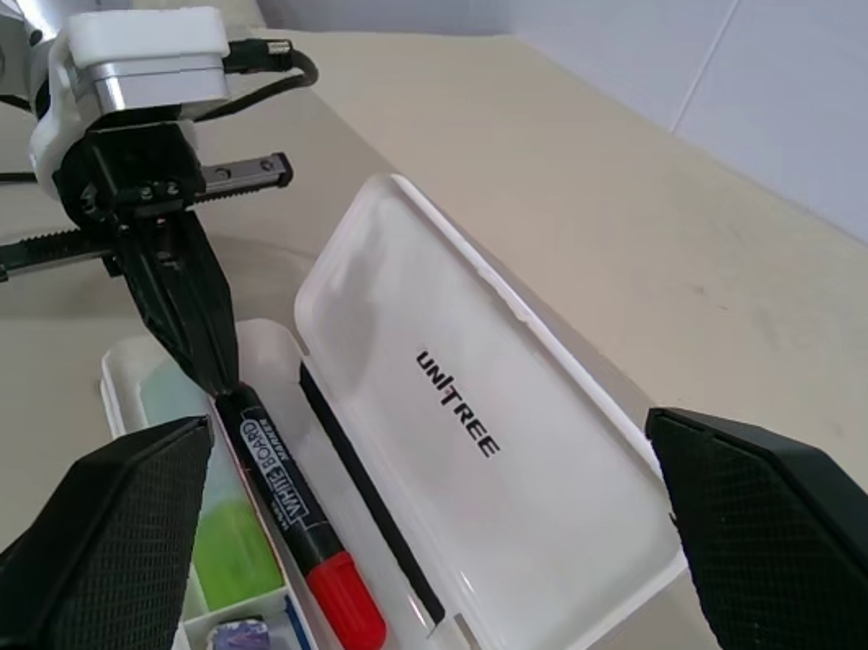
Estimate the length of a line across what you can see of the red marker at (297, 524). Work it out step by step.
True size ~ 1.6 cm
Opposite edges: (282, 533), (322, 511)
Apparent size = sqrt((322 - 282)**2 + (533 - 511)**2) = 46 px
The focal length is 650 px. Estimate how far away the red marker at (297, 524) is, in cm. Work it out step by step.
Depth = focal length * true size / apparent size = 650 * 1.6 / 46 = 22.6 cm
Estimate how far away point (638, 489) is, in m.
0.180
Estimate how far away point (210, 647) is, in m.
0.197
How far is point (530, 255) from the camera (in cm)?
42.0
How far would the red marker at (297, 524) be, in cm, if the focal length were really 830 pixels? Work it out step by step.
Depth = focal length * true size / apparent size = 830 * 1.6 / 46 = 28.9 cm
